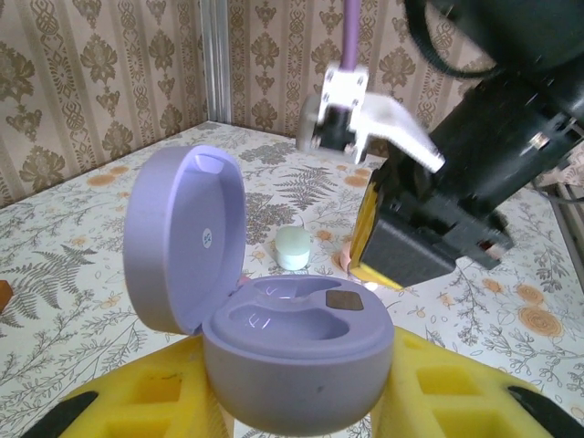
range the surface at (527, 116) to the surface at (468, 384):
15 centimeters
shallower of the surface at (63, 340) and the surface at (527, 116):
the surface at (527, 116)
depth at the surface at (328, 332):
7 centimeters
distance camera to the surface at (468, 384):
6 centimeters
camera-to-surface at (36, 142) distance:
51 centimeters
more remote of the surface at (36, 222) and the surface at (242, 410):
the surface at (36, 222)
